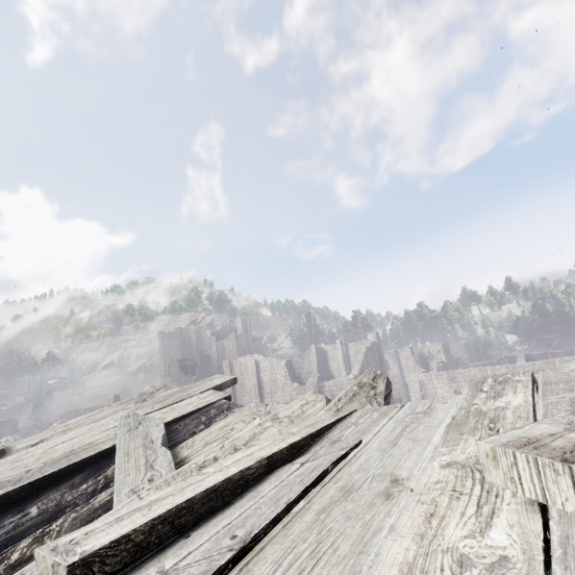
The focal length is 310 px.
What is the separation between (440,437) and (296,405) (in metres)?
2.64

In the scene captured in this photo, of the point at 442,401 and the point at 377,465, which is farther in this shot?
the point at 442,401

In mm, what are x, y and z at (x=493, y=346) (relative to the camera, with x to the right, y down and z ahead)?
(43902, 13095, 66401)

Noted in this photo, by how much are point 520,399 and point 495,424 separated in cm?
51

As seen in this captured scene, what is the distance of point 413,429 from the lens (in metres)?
2.49

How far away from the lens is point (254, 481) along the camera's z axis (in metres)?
2.32

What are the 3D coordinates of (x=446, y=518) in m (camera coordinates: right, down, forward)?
(0.64, 0.94, 1.25)

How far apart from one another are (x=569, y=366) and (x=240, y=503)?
3111 mm

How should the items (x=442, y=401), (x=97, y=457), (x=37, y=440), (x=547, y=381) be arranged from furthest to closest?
(x=37, y=440), (x=97, y=457), (x=442, y=401), (x=547, y=381)

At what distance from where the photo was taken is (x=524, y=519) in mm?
1105

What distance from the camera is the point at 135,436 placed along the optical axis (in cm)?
390

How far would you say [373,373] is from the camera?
13.8 ft

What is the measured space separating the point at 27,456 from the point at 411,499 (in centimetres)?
462

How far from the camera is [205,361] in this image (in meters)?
65.1

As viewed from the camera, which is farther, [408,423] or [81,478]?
[81,478]

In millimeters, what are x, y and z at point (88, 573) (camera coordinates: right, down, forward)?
(-948, 1374, 1454)

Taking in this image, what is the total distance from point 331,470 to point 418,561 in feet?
3.66

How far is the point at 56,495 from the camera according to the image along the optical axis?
3.13m

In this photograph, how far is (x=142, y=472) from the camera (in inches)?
125

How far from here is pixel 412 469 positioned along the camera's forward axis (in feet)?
5.97

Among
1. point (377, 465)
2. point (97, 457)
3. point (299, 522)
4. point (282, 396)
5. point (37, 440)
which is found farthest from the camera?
point (282, 396)

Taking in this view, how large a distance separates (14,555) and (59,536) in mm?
294
